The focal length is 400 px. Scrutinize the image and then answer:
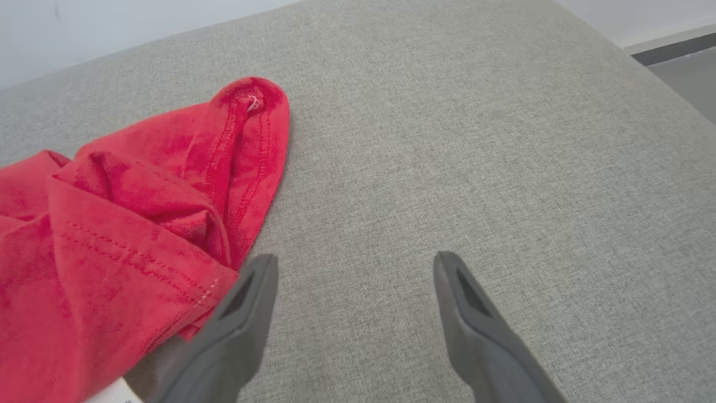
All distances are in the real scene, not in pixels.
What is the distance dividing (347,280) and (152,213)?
8.7 centimetres

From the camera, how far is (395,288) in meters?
0.178

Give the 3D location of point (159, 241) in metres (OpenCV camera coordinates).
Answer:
(-0.074, 0.015, 0.147)

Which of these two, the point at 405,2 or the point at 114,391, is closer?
the point at 114,391

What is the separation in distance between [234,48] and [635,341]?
33.0cm

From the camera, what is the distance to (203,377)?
0.223ft

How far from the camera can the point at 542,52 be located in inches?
11.42

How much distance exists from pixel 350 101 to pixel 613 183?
0.162 metres

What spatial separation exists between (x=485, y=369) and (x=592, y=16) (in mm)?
761

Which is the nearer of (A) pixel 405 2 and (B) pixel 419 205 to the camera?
(B) pixel 419 205

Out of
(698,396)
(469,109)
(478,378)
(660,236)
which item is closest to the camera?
(478,378)

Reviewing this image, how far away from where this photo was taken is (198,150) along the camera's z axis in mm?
210

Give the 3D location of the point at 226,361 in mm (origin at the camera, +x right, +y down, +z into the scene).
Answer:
(-26, 31, 74)

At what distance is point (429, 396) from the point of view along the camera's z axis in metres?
0.150

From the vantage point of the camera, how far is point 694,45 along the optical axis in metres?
0.751

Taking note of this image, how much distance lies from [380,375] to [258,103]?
0.555 ft

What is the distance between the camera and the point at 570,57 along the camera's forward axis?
0.285 metres

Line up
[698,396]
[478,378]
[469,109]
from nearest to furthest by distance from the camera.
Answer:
[478,378] < [698,396] < [469,109]

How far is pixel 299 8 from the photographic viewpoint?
0.374 m

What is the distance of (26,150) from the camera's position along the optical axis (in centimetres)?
26.5

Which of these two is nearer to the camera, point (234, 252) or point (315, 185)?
point (234, 252)

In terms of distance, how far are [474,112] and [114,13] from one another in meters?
0.474

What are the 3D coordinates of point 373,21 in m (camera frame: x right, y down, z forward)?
(0.013, -0.144, 0.336)
